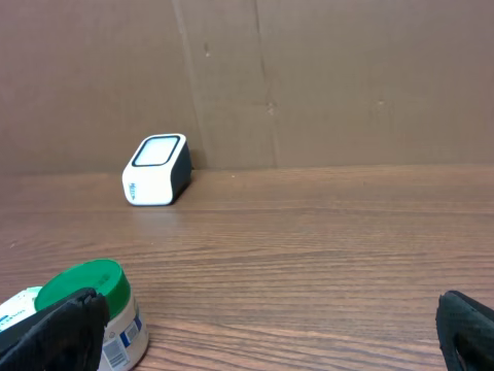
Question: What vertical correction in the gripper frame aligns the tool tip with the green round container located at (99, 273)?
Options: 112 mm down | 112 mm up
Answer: 112 mm down

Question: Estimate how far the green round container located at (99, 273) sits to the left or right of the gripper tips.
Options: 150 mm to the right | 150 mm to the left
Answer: 150 mm to the left

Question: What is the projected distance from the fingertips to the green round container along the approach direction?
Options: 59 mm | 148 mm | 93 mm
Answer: 148 mm

